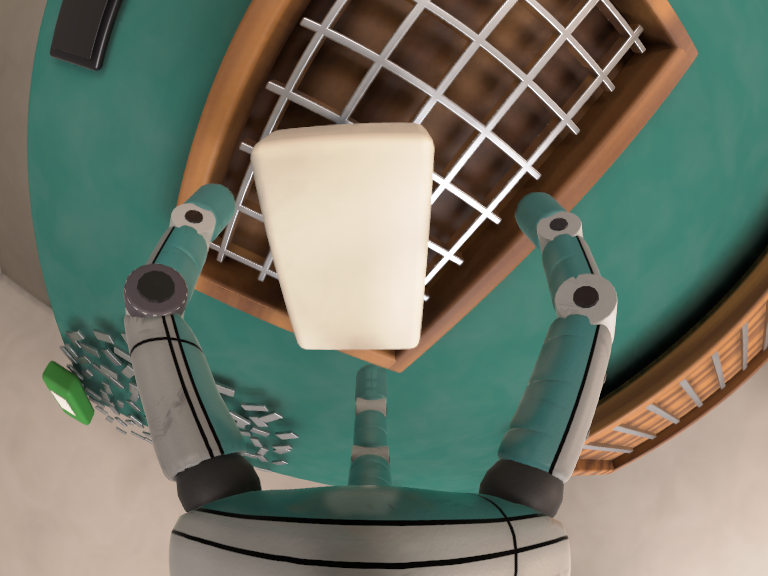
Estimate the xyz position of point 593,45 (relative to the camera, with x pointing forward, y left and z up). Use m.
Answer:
(0.098, -0.100, 0.115)

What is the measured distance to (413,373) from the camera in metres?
0.27

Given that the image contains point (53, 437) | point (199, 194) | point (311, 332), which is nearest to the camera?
point (199, 194)

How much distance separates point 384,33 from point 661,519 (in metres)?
2.00

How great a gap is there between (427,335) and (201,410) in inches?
5.76

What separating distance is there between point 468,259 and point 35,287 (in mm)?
2390

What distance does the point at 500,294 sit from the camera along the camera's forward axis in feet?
0.69

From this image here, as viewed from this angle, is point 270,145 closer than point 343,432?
Yes

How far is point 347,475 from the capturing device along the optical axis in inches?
18.51

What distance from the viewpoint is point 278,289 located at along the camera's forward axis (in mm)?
178

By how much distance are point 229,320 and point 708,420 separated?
6.345ft

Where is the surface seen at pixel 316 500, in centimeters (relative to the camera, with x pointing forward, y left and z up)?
(3.2, 0.8, -2.5)

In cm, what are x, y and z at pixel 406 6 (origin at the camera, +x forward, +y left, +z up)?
(9.6, -0.9, 11.6)

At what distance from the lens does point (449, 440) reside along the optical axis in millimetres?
371

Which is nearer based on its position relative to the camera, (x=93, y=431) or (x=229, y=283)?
(x=229, y=283)

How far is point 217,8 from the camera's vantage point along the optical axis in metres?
0.09

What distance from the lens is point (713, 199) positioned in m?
0.15

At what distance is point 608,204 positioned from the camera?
16.2 centimetres

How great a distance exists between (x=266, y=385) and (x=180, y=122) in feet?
0.78

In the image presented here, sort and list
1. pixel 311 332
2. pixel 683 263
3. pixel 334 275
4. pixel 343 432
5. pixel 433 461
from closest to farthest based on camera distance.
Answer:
pixel 334 275 → pixel 311 332 → pixel 683 263 → pixel 343 432 → pixel 433 461

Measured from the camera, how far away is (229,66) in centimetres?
8.8

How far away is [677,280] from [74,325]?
612 millimetres

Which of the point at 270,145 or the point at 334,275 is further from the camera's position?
the point at 334,275
